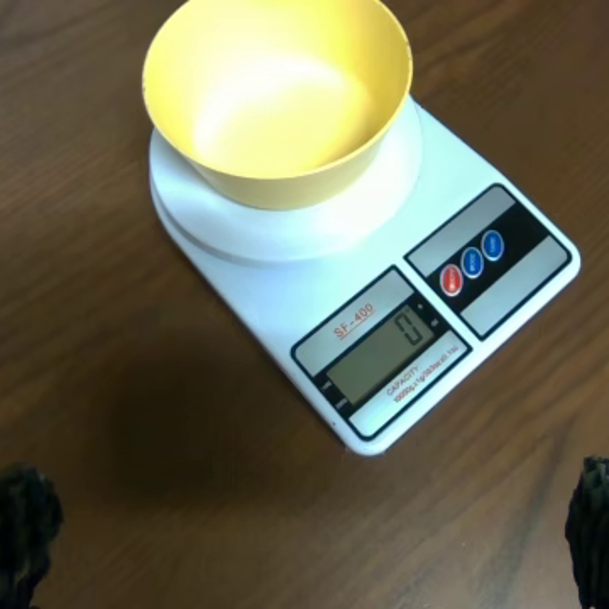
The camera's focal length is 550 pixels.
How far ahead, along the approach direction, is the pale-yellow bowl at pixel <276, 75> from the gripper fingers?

Still 24.3 centimetres.

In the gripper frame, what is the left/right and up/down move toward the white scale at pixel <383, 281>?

The gripper should go 3.2 centimetres right and 3.5 centimetres down.

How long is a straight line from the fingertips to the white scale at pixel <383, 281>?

My estimate: 18.1 centimetres.

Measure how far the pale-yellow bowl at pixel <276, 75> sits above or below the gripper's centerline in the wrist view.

Target offset 5.4 centimetres up.

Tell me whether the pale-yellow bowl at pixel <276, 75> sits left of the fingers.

yes

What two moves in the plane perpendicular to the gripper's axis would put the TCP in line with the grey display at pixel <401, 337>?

Move 4.0 centimetres right and 5.5 centimetres down.

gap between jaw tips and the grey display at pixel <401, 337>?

It measures 17.0 centimetres.

